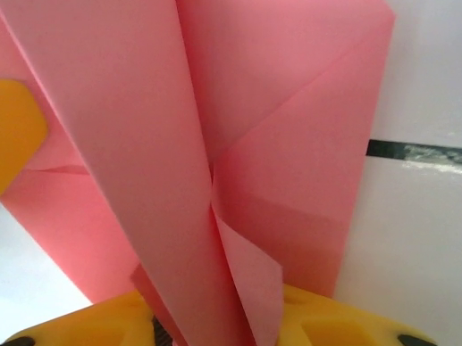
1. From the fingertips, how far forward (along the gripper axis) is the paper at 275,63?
Close to 16 mm.
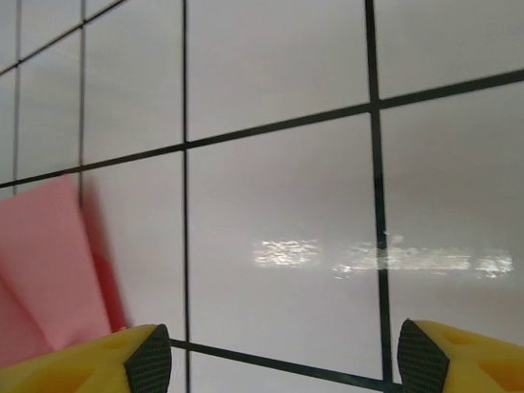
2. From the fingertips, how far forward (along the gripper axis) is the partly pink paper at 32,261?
Close to 138 mm.
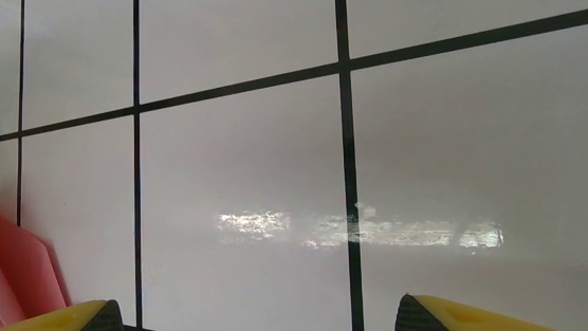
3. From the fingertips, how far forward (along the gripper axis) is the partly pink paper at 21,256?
Close to 120 mm.
